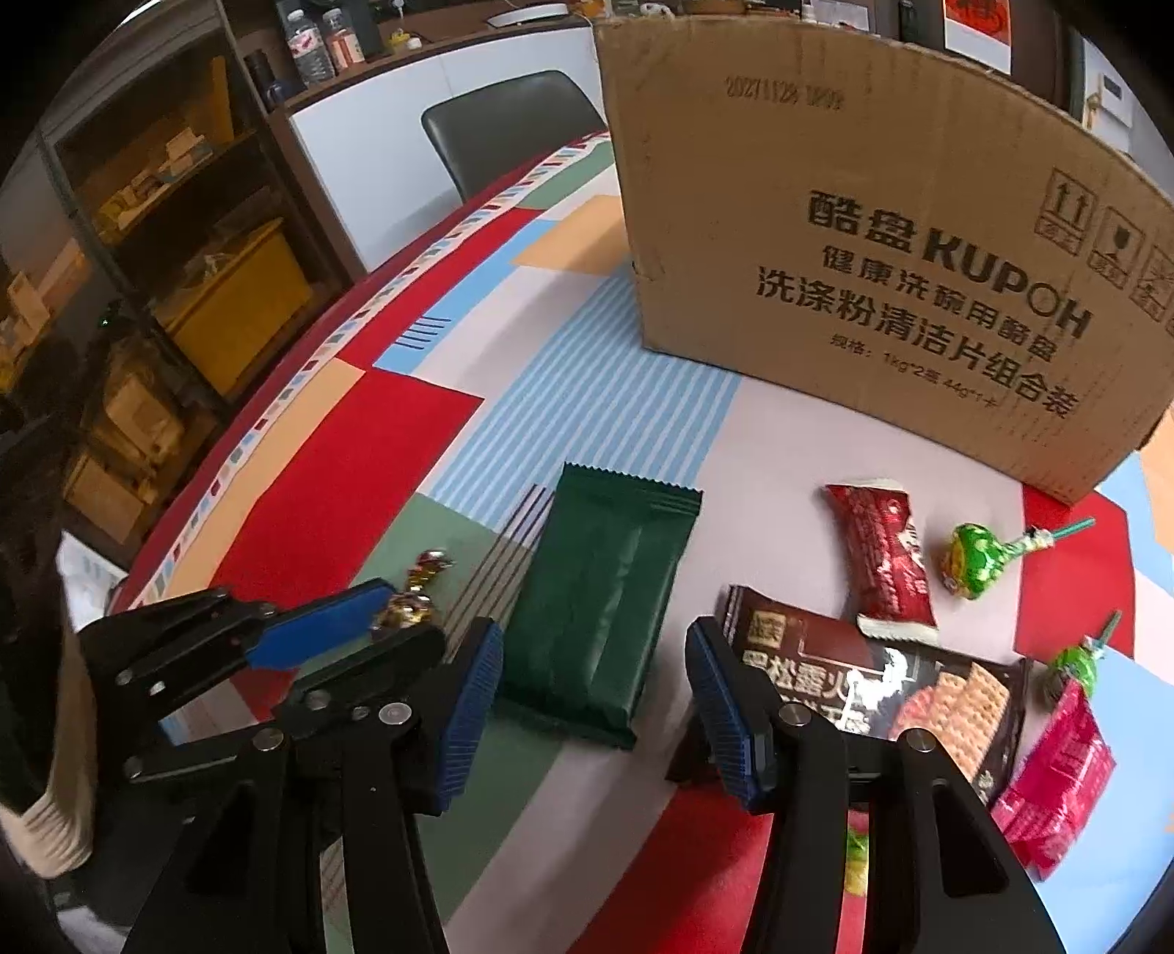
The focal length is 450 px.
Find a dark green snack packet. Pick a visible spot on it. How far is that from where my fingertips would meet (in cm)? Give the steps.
Where the fingertips would meet: pixel (597, 630), depth: about 12.9 cm
Dark green snack packet: pixel (585, 624), depth: about 13.3 cm
Forward = object depth - fingertip depth = 13.3 - 12.9 = 0.4 cm
Right of the fingertips: about -0.4 cm
Down from the fingertips: about -0.1 cm
Distance = sqrt(forward^2 + right^2 + down^2) = sqrt(0.4^2 + (-0.4)^2 + (-0.1)^2) = 0.6 cm
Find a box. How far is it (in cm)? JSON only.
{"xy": [858, 220], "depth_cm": 9.7}
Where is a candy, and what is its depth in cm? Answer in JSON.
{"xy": [890, 584], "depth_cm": 11.5}
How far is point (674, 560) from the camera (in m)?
0.144
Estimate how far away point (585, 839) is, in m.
0.109
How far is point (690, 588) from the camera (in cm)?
14.5
